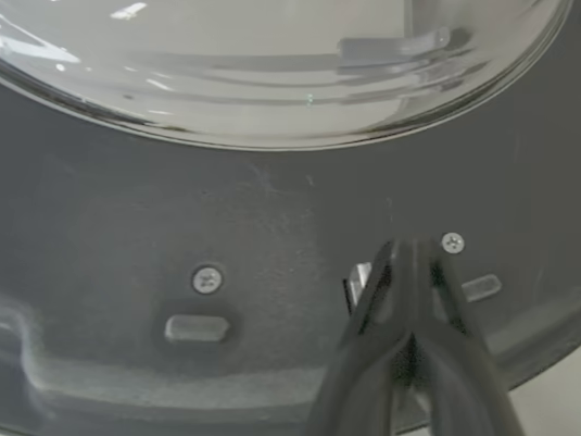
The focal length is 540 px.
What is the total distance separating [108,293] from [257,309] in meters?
0.033

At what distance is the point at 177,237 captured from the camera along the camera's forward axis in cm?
13.1

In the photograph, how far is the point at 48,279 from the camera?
0.429 ft

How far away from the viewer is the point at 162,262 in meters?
0.129

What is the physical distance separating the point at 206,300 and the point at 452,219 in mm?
63

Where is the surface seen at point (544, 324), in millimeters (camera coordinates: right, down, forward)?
(64, 28, 130)

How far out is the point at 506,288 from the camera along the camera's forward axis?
0.129 metres

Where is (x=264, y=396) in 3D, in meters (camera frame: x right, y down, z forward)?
(-0.006, 0.039, 0.122)

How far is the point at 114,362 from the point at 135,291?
0.017 metres

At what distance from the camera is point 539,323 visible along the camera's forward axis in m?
0.130

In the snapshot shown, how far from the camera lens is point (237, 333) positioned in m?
0.126

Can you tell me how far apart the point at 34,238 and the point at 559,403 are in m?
0.740

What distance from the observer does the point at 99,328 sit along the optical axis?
0.130 meters

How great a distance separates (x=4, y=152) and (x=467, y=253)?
0.111 m

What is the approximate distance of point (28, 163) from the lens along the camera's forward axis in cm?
13.3

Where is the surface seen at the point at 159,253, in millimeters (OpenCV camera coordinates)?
(-30, 8, 130)

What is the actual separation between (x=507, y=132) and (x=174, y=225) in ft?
0.309

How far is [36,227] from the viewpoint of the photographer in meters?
0.131
